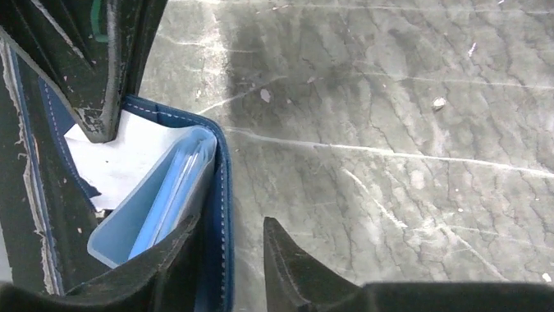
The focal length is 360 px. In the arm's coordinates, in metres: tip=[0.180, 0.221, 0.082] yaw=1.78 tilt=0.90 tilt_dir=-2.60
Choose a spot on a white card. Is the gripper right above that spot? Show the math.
White card: pixel (124, 161)
Going straight down, the gripper lands at: (230, 224)
Gap right in the picture ≈ -0.053 m
Gap up in the picture ≈ 0.027 m
Picture right, in the arm's axes = (cos(yaw), sin(yaw)) = (cos(1.78), sin(1.78)) = (-0.208, 0.978)
Picture up, in the arm's axes = (-sin(yaw), cos(yaw)) = (-0.978, -0.208)
Move = gap right * picture right + gap up * picture up = -0.053 * (-0.208, 0.978) + 0.027 * (-0.978, -0.208) = (-0.015, -0.057) m
New position = tip + move = (0.180, 0.221) + (-0.015, -0.057) = (0.165, 0.164) m
Length of the move = sqrt((-0.015)^2 + (-0.057)^2) = 0.059 m
Lined up (within 0.02 m)? 0.059 >= 0.02, so no
